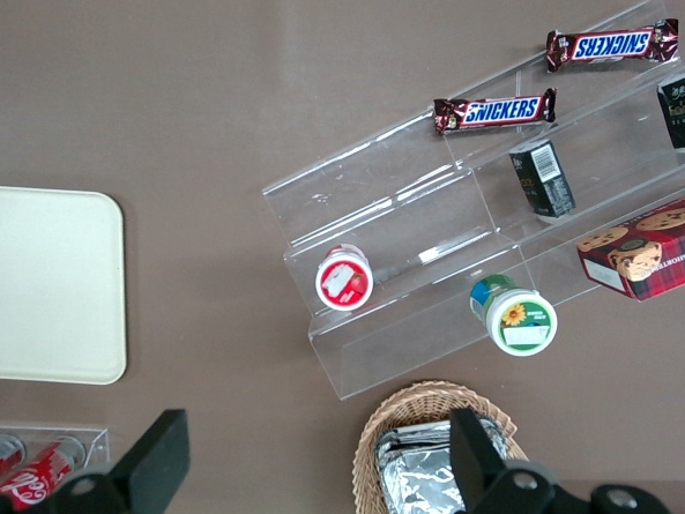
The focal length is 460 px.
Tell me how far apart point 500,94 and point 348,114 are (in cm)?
18.2

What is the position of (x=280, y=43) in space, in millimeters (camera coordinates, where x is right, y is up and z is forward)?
(-73, 252, 543)

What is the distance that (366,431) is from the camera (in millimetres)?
597

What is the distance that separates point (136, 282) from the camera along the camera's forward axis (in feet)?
1.980

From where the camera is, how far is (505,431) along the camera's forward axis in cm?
58.9

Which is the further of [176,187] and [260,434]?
[260,434]

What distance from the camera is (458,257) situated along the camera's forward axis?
1.892ft

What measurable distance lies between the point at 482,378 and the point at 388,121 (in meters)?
0.356

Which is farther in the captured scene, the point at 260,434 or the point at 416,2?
the point at 260,434

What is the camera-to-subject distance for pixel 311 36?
54.0cm

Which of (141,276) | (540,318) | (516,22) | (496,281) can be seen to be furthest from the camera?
(141,276)

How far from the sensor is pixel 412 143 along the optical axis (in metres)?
0.553

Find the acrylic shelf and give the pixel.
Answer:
(437, 229)

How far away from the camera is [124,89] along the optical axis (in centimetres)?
56.0

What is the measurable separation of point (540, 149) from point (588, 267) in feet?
0.387

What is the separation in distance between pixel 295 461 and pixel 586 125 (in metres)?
0.573

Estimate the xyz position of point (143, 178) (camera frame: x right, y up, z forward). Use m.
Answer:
(-0.247, 0.098, 0.579)

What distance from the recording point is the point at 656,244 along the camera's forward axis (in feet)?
1.145
